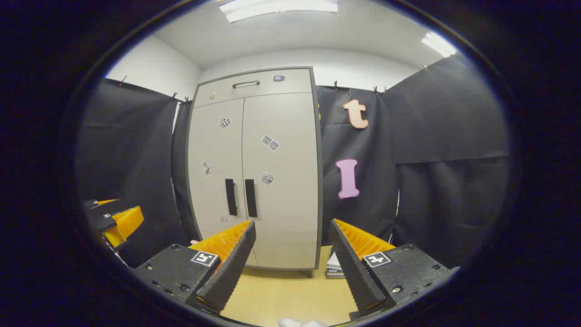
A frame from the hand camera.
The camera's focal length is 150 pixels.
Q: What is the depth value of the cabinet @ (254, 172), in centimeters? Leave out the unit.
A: 47.5
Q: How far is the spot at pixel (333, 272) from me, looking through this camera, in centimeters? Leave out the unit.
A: 52.5
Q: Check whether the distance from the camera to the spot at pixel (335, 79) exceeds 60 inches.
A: No
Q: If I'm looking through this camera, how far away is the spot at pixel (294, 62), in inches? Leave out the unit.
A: 43.5
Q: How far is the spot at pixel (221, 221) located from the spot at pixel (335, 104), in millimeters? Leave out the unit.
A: 1147
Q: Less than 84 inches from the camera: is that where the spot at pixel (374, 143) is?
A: Yes
